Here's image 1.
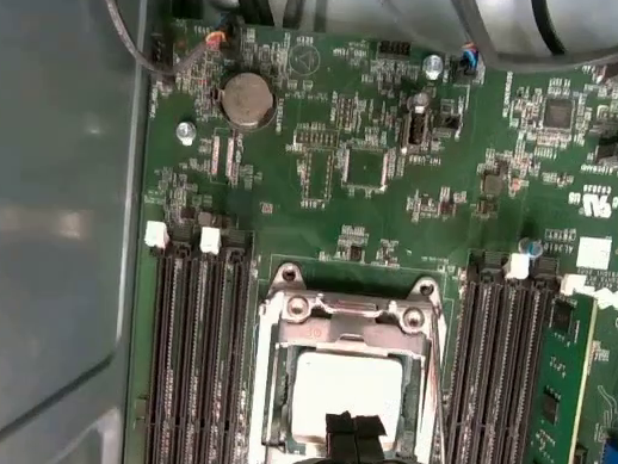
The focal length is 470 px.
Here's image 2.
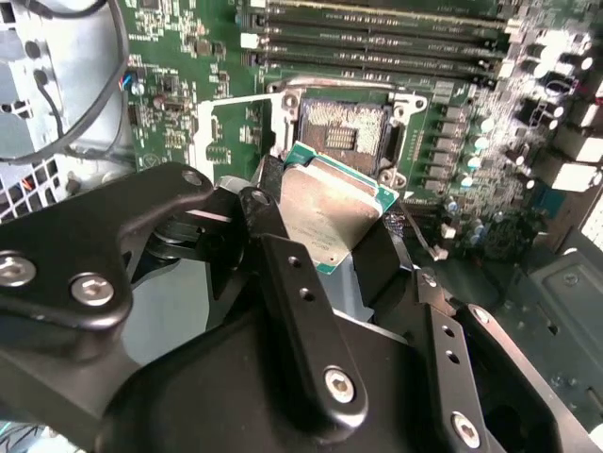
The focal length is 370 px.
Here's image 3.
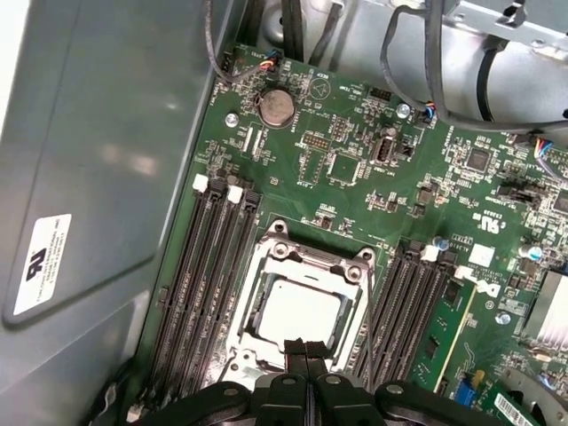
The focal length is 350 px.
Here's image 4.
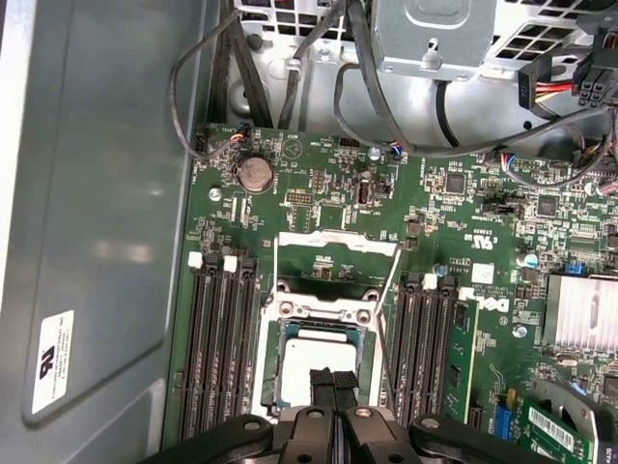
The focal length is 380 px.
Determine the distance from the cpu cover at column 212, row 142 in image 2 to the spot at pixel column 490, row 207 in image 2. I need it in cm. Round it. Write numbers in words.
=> twenty-one centimetres
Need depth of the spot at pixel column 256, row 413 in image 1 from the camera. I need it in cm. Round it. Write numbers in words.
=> nineteen centimetres
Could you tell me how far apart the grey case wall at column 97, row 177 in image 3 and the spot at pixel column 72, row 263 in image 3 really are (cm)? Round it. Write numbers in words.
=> three centimetres
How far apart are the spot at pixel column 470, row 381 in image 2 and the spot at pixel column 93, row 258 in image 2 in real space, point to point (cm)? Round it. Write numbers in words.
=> eight centimetres
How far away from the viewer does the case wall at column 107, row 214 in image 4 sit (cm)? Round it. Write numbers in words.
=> fifteen centimetres
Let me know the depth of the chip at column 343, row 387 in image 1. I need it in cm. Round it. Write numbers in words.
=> eighteen centimetres
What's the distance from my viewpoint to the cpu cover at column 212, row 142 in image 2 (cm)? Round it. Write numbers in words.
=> twenty-six centimetres
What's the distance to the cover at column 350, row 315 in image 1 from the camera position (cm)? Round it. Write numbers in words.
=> nineteen centimetres
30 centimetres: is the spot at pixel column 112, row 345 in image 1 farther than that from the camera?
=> no
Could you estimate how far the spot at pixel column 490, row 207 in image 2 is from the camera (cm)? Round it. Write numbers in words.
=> twenty-eight centimetres
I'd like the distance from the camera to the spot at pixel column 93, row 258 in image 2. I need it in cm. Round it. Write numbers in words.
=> seven centimetres
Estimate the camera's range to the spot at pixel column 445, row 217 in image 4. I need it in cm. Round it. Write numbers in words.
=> twenty-three centimetres
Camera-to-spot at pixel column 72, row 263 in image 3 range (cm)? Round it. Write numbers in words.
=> twelve centimetres
